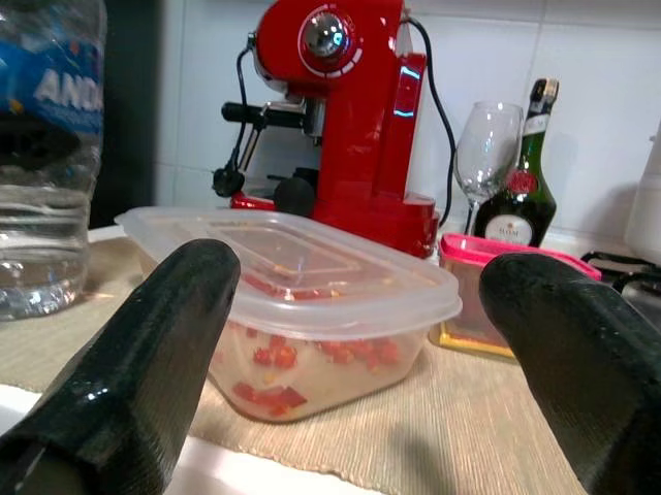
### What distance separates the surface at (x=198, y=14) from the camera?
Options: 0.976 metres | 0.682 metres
0.682 metres

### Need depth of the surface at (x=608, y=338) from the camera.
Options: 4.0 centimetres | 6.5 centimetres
6.5 centimetres

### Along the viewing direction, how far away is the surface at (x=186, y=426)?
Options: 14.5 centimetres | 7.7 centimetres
7.7 centimetres

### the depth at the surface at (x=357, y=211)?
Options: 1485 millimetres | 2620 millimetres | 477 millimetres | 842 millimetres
477 millimetres

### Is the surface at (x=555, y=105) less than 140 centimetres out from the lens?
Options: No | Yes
Yes

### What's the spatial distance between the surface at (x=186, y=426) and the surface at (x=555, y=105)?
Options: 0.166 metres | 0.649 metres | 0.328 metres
0.649 metres

